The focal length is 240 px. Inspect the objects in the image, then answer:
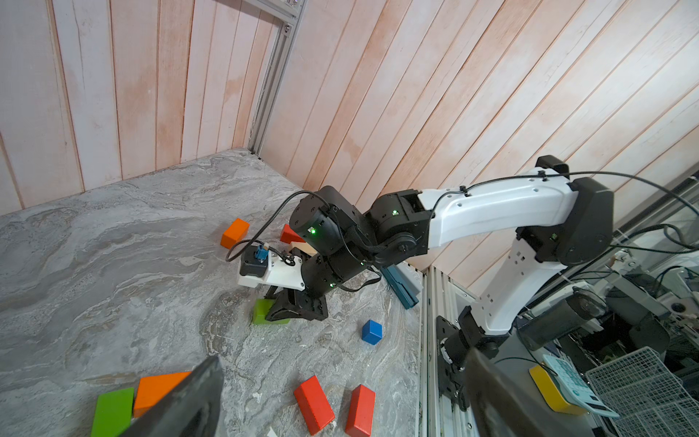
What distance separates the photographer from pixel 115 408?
250 mm

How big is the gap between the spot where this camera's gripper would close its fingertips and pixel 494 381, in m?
0.051

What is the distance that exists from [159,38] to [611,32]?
0.891 m

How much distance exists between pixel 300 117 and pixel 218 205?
1.237 feet

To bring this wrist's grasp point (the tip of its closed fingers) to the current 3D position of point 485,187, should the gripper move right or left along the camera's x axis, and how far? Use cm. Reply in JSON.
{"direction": "right", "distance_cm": 19.4}

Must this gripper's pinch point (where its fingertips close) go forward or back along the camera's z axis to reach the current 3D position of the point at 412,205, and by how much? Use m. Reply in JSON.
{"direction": "forward", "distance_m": 0.234}

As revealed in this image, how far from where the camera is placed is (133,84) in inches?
16.39

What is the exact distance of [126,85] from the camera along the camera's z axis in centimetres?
40.7

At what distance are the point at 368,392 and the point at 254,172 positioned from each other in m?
0.592

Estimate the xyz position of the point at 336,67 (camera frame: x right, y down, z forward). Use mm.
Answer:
(-19, -410, 689)

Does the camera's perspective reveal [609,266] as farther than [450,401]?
Yes

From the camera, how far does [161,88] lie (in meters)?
0.464

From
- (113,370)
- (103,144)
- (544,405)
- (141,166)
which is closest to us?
(113,370)

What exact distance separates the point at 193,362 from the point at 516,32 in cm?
87.1

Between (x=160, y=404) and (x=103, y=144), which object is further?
(x=103, y=144)

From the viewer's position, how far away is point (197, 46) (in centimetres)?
48.7

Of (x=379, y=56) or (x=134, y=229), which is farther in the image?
(x=379, y=56)

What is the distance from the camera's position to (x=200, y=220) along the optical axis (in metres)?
0.505

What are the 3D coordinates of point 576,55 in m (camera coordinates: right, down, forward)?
(0.524, -0.351, 0.548)

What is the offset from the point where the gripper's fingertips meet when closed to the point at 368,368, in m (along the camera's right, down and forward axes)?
(0.048, 0.204, 0.363)

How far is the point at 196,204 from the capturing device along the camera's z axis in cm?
52.8

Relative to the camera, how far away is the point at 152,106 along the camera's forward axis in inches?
18.39

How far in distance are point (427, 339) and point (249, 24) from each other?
811mm

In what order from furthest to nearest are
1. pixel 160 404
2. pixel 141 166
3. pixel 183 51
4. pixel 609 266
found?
pixel 609 266 > pixel 141 166 > pixel 183 51 > pixel 160 404

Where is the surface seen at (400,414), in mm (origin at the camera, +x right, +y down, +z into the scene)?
(101, 312, 426)

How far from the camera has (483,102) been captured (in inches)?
24.76

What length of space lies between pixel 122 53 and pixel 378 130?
1.856 ft
